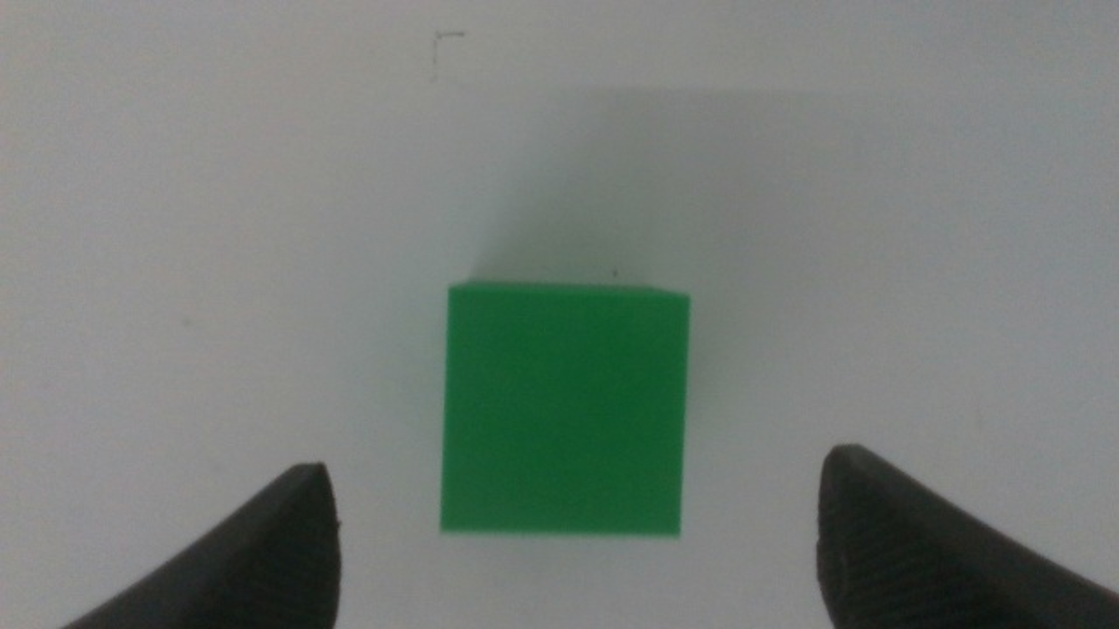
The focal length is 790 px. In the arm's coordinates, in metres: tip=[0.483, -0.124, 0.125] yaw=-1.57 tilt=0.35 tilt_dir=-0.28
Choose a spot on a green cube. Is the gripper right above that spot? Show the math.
Green cube: at (565, 352)
Going straight down, the gripper lands at: (559, 460)
Offset right in the image ≈ 0.002 m
Offset up in the image ≈ 0.022 m
Image right, in the arm's axes = (cos(yaw), sin(yaw)) = (cos(-1.57), sin(-1.57)) = (0.001, -1.000)
Image up, in the arm's axes = (-sin(yaw), cos(yaw)) = (1.000, 0.001)
Move = offset right * image right + offset up * image up = 0.002 * (0.001, -1.000) + 0.022 * (1.000, 0.001) = (0.022, -0.002) m
Goal = tip + move = (0.483, -0.124) + (0.022, -0.002) = (0.505, -0.126) m
Distance to move = sqrt(0.022^2 + (-0.002)^2) = 0.022 m
Lined up (within 0.02 m)? 0.022 >= 0.02, so no
